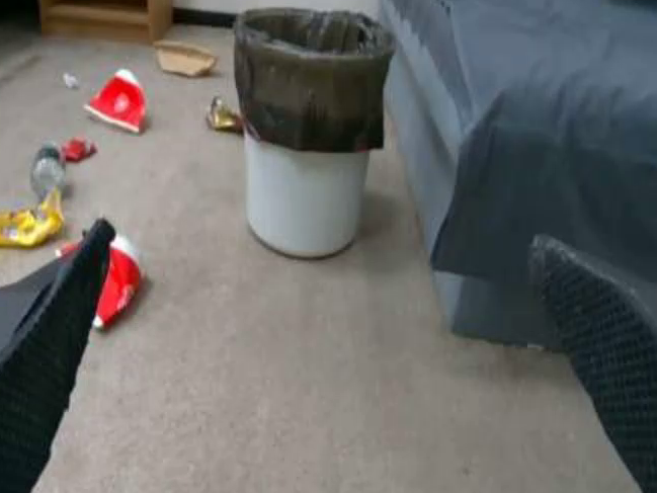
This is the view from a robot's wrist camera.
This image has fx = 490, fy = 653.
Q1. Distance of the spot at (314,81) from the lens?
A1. It's 69.4 centimetres away.

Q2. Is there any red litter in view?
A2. Yes, there is.

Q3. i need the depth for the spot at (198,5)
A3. It's 190.8 centimetres away.

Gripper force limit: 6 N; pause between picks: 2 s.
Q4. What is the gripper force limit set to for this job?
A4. The gripper force limit is 6 N.

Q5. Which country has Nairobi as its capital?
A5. Nairobi is the capital of Kenya.

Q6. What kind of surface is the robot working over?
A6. It is a plain beige-grey floor that looks like carpet.

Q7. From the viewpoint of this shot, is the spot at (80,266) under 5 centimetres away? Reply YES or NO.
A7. NO

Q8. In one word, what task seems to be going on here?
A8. Cleaning

